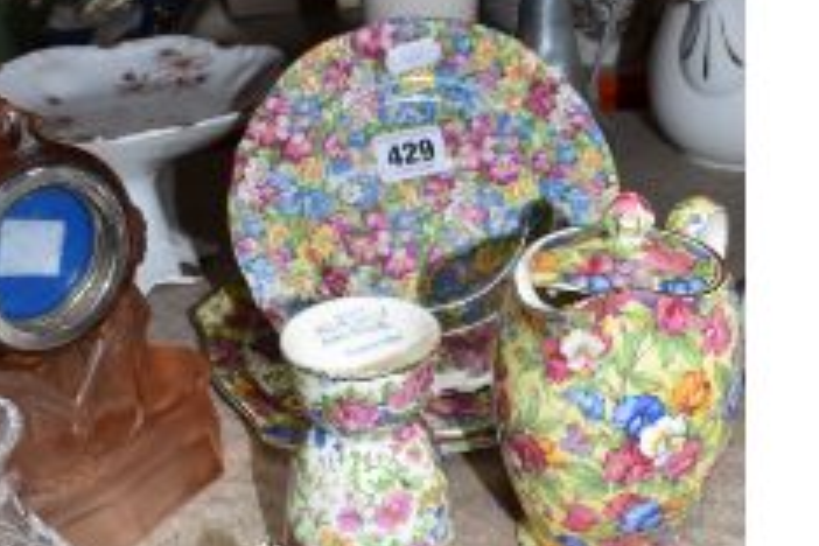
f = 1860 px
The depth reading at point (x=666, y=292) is 0.851 m.
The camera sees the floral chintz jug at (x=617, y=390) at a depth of 0.856 m.
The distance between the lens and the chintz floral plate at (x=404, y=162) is 1.105 m.
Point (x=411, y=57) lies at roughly 1.076 m from the camera.
